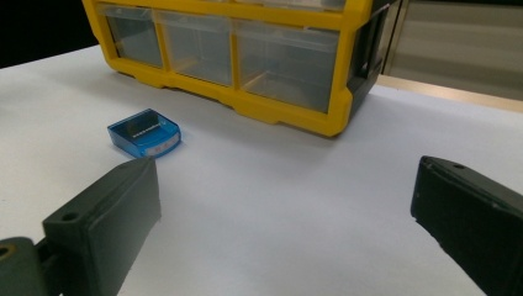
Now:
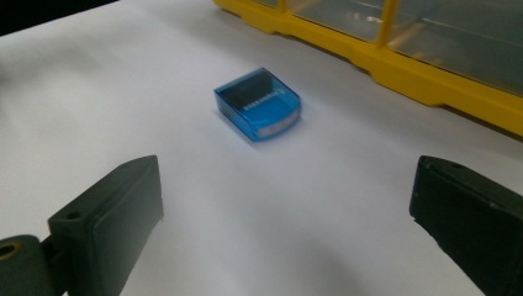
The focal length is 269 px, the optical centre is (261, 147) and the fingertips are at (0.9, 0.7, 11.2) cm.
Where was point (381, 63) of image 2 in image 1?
[239, 100]
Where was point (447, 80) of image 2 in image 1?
[278, 106]
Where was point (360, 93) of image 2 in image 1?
[227, 121]
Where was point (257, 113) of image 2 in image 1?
[144, 138]
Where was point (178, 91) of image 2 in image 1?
[73, 134]
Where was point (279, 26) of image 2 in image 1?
[166, 81]
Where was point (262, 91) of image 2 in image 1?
[148, 124]
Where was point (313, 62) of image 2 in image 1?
[193, 104]
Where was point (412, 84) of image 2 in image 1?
[260, 111]
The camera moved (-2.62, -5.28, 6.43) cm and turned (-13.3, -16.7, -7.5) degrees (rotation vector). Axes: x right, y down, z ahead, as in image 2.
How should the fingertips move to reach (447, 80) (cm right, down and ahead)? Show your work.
Same point in image 1: (278, 106)
Lens distortion: small
With the camera's turn undone = (278, 106) rotated by (13.3, 16.7, 7.5) degrees = (375, 41)
Disparity in x = 375 − 447 = -72 px
Pixels from centre = 375 − 261 = 114 px
Depth = (focal length × move right − pixels from centre × move ahead) / disparity = (269 × (-2.62) − 114 × 6.43) / (-72) = (-704.78 − 733.02) / (-72) = -1437.8 / (-72) = 20.0 cm
Right of the camera ≈ 14.0 cm
Down from the camera ≈ -5.0 cm
From the fingertips = (right, down, depth) − fingertips = (14.0, -5.0, 20.0) − (0.9, 0.7, 11.2) = (13.1, -5.7, 8.8) cm
Between the fingers? no
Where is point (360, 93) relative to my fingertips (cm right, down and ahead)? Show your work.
Same point in image 1: (227, 121)
Lens distortion: small
With the camera's turn undone = (227, 121) rotated by (13.3, 16.7, 7.5) degrees = (315, 55)
Disparity in x = 315 − 360 = -45 px
Pixels from centre = 315 − 261 = 54 px
Depth = (focal length × move right − pixels from centre × move ahead) / disparity = (269 × (-2.62) − 54 × 6.43) / (-45) = (-704.78 − 347.22) / (-45) = -1052 / (-45) = 23.4 cm
Right of the camera ≈ 8.7 cm
Down from the camera ≈ -4.8 cm
From the fingertips = (right, down, depth) − fingertips = (8.7, -4.8, 23.4) − (0.9, 0.7, 11.2) = (7.8, -5.5, 12.2) cm
Between the fingers? no
